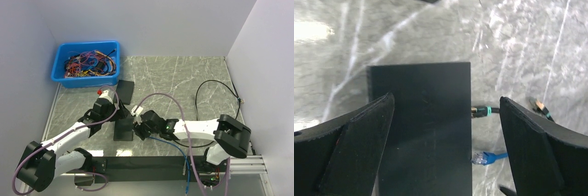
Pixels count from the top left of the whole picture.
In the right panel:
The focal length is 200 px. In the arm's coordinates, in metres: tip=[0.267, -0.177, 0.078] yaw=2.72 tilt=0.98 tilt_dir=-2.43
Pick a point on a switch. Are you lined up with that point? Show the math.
Switch: at (419, 126)
Where the gripper would land, going straight down: (424, 94)
Error right in the picture ≈ -0.003 m
Error up in the picture ≈ -0.030 m
Picture right, in the arm's axes = (cos(yaw), sin(yaw)) = (cos(2.72), sin(2.72)) = (-0.912, 0.409)
Picture up, in the arm's axes = (-sin(yaw), cos(yaw)) = (-0.409, -0.912)
Move = error right · picture right + error up · picture up = -0.003 · (-0.912, 0.409) + (-0.030) · (-0.409, -0.912) = (0.015, 0.026) m
Goal = tip + move = (0.267, -0.177) + (0.015, 0.026) = (0.282, -0.151) m
Length of the move = √(0.015² + 0.026²) = 0.030 m
Lined up (within 0.02 m)? 0.030 ≥ 0.02, so no
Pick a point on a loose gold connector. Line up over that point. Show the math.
Loose gold connector: at (541, 107)
Where the gripper would land, going straight down: (424, 94)
Error right in the picture ≈ 0.193 m
Error up in the picture ≈ -0.032 m
Picture right, in the arm's axes = (cos(yaw), sin(yaw)) = (cos(2.72), sin(2.72)) = (-0.912, 0.409)
Picture up, in the arm's axes = (-sin(yaw), cos(yaw)) = (-0.409, -0.912)
Move = error right · picture right + error up · picture up = 0.193 · (-0.912, 0.409) + (-0.032) · (-0.409, -0.912) = (-0.163, 0.108) m
Goal = tip + move = (0.267, -0.177) + (-0.163, 0.108) = (0.104, -0.069) m
Length of the move = √((-0.163)² + 0.108²) = 0.196 m
Lined up before moving (within 0.02 m)? 0.196 ≥ 0.02, so no
